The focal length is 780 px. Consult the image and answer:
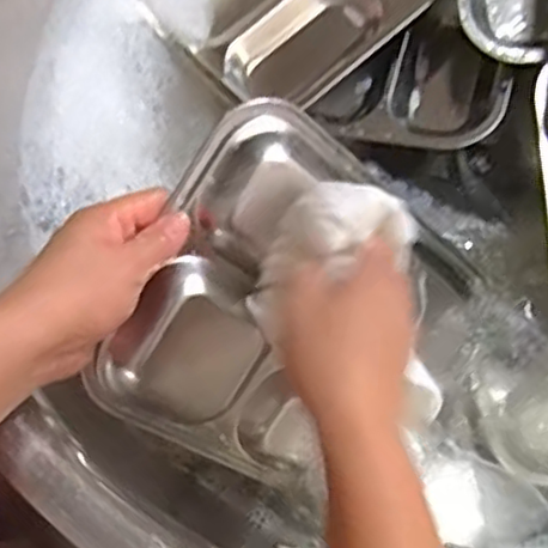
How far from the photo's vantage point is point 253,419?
0.510 metres

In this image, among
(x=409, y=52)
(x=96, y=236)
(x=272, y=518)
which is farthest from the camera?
(x=409, y=52)

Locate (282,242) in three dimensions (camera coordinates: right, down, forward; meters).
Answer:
(0.005, -0.015, 0.448)

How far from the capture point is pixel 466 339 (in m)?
0.533

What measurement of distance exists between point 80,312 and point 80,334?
1.1 centimetres

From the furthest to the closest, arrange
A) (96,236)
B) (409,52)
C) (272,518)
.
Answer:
(409,52)
(272,518)
(96,236)

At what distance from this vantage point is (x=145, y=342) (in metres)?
0.454

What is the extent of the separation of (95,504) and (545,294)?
1.136ft

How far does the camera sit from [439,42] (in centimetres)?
65.1

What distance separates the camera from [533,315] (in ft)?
1.800

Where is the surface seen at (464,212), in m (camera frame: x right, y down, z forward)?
(0.141, -0.041, 0.590)

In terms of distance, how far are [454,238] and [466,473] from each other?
0.169 meters

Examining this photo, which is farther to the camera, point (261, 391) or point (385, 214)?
point (261, 391)

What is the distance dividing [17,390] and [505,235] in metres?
0.372

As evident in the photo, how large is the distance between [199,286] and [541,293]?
25.2cm

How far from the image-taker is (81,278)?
0.388m

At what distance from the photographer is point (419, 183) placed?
60.5 centimetres

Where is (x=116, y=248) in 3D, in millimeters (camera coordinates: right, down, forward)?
(-80, -10, 406)

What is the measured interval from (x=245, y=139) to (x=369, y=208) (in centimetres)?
7.9

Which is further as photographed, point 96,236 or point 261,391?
point 261,391

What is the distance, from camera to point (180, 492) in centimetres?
50.1

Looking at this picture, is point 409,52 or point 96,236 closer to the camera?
point 96,236

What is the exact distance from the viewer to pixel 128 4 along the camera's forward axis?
643 mm
